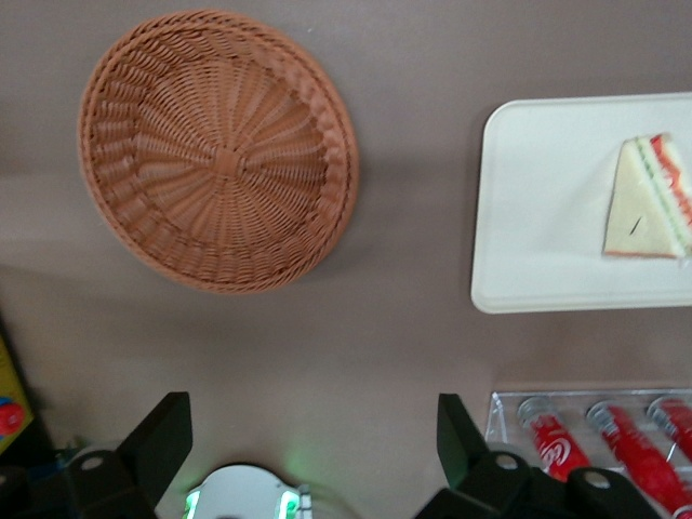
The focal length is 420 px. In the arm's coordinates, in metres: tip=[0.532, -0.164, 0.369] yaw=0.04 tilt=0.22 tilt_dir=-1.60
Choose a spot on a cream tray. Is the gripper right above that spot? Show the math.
Cream tray: at (541, 216)
Where the gripper would land: (339, 205)
Error right in the picture ≈ 0.245 m
Error up in the picture ≈ -0.031 m
Picture right, in the arm's axes = (cos(yaw), sin(yaw)) = (cos(0.04), sin(0.04)) = (0.999, 0.040)
Picture up, in the arm's axes = (-sin(yaw), cos(yaw)) = (-0.040, 0.999)
Move = error right × picture right + error up × picture up = 0.245 × (0.999, 0.040) + (-0.031) × (-0.040, 0.999) = (0.246, -0.021) m
Goal = tip + move = (0.532, -0.164) + (0.246, -0.021) = (0.778, -0.185) m
Length of the move = √(0.246² + (-0.021)²) = 0.247 m
Lined up (within 0.02 m)? 0.247 ≥ 0.02, so no
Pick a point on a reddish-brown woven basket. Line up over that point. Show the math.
Reddish-brown woven basket: at (216, 150)
Where the gripper would land: (339, 205)
Error right in the picture ≈ -0.138 m
Error up in the picture ≈ 0.055 m
Picture right, in the arm's axes = (cos(yaw), sin(yaw)) = (cos(0.04), sin(0.04)) = (0.999, 0.040)
Picture up, in the arm's axes = (-sin(yaw), cos(yaw)) = (-0.040, 0.999)
Move = error right × picture right + error up × picture up = -0.138 × (0.999, 0.040) + 0.055 × (-0.040, 0.999) = (-0.140, 0.049) m
Goal = tip + move = (0.532, -0.164) + (-0.140, 0.049) = (0.392, -0.115) m
Length of the move = √((-0.140)² + 0.049²) = 0.148 m
Lined up before the move (within 0.02 m)? 0.148 ≥ 0.02, so no
